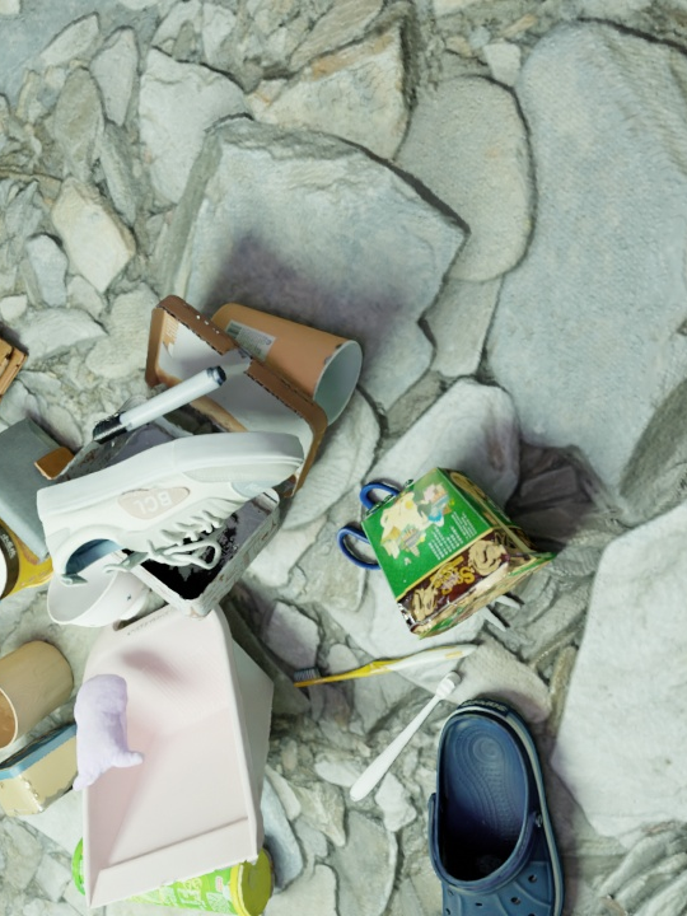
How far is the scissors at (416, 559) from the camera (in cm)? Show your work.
Opposite edges: (375, 479), (487, 605)
Real size across the view ~ 14.5 cm
Size in the image = sqrt((487 - 375)**2 + (605 - 479)**2) = 169 px
Focal length ~ 1170 px
Distance = focal length * real size / size in the image = 1170 * 14.5 / 169 = 100.4 cm
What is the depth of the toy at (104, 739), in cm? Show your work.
Opposite edges: (95, 675), (93, 783)
Real size across the view ~ 10.3 cm
Size in the image = sqrt((95 - 93)**2 + (783 - 675)**2) = 108 px
Distance = focal length * real size / size in the image = 1170 * 10.3 / 108 = 111.6 cm
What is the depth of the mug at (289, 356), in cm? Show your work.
Opposite edges: (223, 305), (342, 413)
Real size across the view ~ 13.7 cm
Size in the image = sqrt((342 - 223)**2 + (413 - 305)**2) = 161 px
Distance = focal length * real size / size in the image = 1170 * 13.7 / 161 = 99.6 cm
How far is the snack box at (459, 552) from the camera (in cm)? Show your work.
Opposite edges: (369, 482), (479, 610)
Real size across the view ~ 13.6 cm
Size in the image = sqrt((479 - 369)**2 + (610 - 482)**2) = 169 px
Distance = focal length * real size / size in the image = 1170 * 13.6 / 169 = 94.2 cm
